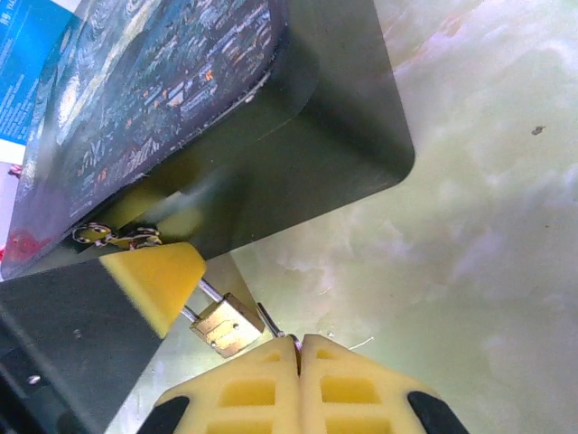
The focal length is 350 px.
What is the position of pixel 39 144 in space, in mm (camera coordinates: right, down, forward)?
(-164, -48, 226)

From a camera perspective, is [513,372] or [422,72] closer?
[513,372]

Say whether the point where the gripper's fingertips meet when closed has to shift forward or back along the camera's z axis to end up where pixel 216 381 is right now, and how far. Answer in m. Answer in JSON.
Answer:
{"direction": "back", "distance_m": 0.023}

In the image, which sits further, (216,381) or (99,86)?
(99,86)

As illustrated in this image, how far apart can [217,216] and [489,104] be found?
118mm

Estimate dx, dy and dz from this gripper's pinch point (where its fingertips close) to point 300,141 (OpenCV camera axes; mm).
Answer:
(1, -60, 15)

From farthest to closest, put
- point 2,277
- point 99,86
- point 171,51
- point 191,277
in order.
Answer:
point 2,277, point 99,86, point 191,277, point 171,51

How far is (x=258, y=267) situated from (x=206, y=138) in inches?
4.12

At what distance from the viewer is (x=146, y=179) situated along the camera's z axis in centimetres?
11.7

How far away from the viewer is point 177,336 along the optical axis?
22.7 centimetres

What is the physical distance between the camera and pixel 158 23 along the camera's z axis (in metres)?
0.133

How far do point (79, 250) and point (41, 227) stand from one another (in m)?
0.034

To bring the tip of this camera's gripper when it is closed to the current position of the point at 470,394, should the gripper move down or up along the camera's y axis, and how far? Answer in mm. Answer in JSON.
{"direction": "down", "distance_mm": 22}

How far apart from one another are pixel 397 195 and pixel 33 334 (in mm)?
136

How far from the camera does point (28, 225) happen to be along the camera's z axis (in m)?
0.198

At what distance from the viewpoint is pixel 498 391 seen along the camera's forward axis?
110 mm

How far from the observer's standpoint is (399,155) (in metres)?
0.135

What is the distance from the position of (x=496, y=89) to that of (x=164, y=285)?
0.143 metres

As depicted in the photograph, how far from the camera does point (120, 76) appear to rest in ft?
0.493

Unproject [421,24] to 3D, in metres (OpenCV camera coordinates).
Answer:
(0.059, -0.087, 0.158)

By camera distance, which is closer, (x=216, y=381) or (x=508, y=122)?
(x=216, y=381)

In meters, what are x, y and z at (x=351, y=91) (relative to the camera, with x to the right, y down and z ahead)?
(0.018, -0.038, 0.107)

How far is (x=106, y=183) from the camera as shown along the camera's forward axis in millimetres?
134

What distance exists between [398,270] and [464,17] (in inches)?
4.27

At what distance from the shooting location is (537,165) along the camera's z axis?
11.6 centimetres

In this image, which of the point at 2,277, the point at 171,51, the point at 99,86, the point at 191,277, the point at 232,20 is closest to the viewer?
the point at 232,20

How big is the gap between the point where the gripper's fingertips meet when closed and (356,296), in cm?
6.3
